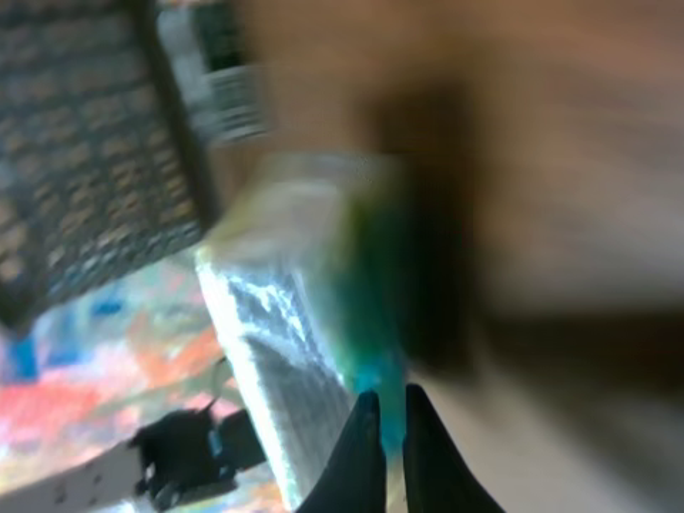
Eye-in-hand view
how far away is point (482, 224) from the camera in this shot 7.9 cm
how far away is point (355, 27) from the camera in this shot 9.8 cm
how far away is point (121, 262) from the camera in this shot 57.6 cm
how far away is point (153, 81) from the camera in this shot 46.5 cm
